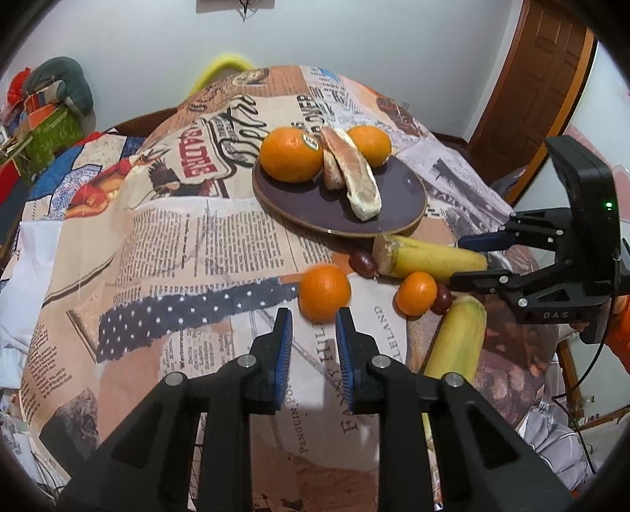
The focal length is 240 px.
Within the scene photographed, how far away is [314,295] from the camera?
5.82 inches

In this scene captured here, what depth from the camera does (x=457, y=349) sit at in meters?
0.128

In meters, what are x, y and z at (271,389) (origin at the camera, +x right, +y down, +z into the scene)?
(-0.014, 0.043, 0.067)

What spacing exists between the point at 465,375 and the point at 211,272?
0.189 m

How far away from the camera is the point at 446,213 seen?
260mm

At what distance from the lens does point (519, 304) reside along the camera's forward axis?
0.115 meters

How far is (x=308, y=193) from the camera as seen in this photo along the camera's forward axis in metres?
0.247

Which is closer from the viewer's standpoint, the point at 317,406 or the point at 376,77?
the point at 317,406

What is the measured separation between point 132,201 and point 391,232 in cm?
26.4

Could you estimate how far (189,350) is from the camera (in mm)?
128

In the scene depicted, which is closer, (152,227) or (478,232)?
(152,227)

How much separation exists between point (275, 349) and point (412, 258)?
0.436ft

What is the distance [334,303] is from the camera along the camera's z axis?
0.482 ft

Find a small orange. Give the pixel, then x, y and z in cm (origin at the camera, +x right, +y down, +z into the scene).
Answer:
(325, 294), at (0.6, 2.4, 14.6)

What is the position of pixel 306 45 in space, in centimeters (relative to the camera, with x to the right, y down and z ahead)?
(-5.5, -120.2, 101.4)

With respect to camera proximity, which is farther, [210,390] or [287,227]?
[287,227]

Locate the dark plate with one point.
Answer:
[394,205]

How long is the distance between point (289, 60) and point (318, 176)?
4.340 ft

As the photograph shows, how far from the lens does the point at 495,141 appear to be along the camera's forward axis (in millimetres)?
1523

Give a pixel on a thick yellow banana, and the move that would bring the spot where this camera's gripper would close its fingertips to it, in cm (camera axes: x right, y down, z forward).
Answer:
(429, 260), offset (9.0, -3.0, 4.7)

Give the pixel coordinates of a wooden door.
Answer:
(532,91)
